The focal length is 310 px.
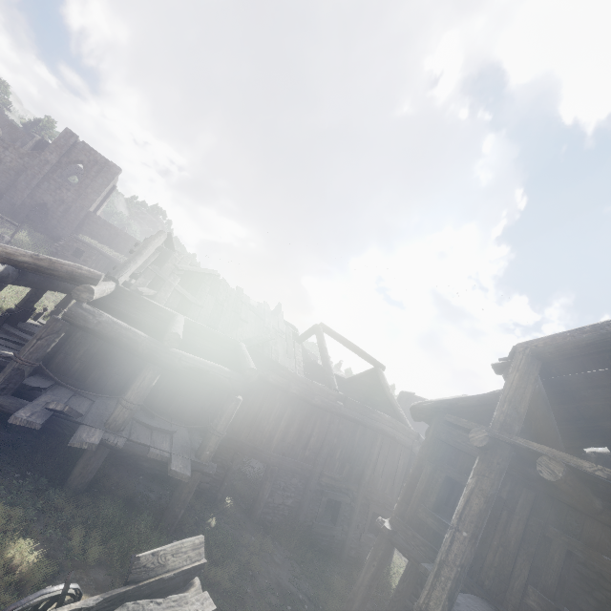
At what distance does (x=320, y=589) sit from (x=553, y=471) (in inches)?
330

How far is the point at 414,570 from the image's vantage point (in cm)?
882

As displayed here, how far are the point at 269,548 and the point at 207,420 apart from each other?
435 cm

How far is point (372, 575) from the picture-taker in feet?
24.7

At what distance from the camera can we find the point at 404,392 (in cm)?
5084

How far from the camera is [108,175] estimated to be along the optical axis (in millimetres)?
34562

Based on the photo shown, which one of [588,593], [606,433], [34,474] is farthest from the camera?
[588,593]

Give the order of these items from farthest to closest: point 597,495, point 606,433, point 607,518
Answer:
point 606,433 → point 607,518 → point 597,495

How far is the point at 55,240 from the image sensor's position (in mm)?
32500

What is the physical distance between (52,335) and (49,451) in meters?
3.16

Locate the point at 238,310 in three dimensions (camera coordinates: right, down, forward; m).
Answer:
(-2.91, 0.23, 13.20)

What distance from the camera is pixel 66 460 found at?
725 cm

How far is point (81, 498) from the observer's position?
6555 millimetres

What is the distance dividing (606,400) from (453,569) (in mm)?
4766

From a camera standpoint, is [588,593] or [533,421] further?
[588,593]

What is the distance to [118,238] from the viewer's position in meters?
35.8

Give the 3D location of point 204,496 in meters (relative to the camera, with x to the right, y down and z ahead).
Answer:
(-3.20, 6.09, 9.72)

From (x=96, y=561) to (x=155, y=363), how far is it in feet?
12.5

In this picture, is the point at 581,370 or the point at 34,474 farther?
the point at 34,474

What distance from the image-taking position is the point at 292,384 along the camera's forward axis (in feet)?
37.8

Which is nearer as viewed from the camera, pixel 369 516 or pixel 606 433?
pixel 606 433

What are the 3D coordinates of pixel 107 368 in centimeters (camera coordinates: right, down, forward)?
(-585, 188, 902)

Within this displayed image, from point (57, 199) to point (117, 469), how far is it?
35.6 metres
